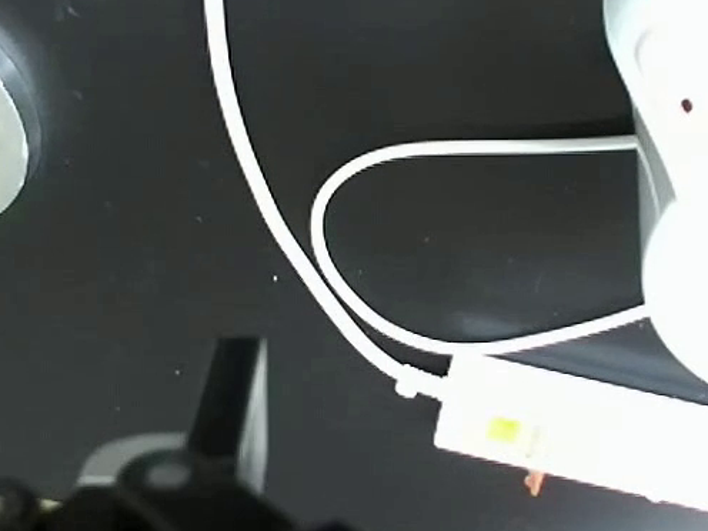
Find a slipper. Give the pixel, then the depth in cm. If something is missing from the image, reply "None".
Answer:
None
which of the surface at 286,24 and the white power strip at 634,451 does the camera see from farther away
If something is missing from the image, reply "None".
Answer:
white power strip at 634,451
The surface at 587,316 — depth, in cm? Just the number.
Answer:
61
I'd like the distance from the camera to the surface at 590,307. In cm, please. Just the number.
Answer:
61
